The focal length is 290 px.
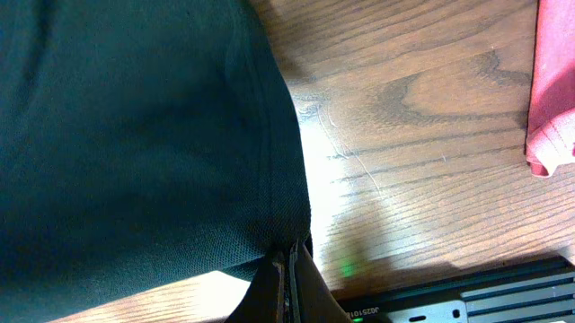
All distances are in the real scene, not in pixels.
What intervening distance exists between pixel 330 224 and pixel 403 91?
134mm

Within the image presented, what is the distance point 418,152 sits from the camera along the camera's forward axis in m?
0.24

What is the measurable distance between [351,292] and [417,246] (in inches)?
3.29

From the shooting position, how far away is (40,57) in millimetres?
218

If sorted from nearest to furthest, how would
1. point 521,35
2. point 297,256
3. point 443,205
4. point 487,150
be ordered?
1. point 297,256
2. point 521,35
3. point 487,150
4. point 443,205

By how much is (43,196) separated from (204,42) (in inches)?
6.76

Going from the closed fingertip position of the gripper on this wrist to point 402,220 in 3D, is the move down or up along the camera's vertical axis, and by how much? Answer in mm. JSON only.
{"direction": "down", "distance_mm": 21}

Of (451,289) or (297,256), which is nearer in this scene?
(297,256)

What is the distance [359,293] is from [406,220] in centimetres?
9.7

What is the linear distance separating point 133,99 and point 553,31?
12.20 inches

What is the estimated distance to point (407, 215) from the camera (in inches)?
10.52

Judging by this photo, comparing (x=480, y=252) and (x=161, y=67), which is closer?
(x=161, y=67)

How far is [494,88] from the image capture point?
0.734ft

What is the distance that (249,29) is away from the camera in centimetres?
20.3

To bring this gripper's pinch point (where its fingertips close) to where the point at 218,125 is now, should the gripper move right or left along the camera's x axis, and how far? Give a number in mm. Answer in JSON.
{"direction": "left", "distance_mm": 47}

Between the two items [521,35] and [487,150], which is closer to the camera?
[521,35]

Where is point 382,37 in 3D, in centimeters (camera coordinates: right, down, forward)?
(7.2, -9.1, 21.5)

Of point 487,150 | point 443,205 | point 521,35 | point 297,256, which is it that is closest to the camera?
point 297,256

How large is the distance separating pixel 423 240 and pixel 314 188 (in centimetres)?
11.8

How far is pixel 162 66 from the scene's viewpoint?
21.9 centimetres

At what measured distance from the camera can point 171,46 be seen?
0.21 metres

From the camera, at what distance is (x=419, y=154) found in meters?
0.25

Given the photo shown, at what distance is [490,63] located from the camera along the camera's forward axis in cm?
21.7

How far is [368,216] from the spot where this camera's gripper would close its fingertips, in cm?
19.2

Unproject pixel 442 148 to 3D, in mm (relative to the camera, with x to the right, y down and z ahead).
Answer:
(132, -10, 243)

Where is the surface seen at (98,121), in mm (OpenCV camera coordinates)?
(-146, -30, 226)

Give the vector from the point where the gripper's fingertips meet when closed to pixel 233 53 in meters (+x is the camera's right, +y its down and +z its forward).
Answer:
(-0.037, -0.112, 0.115)
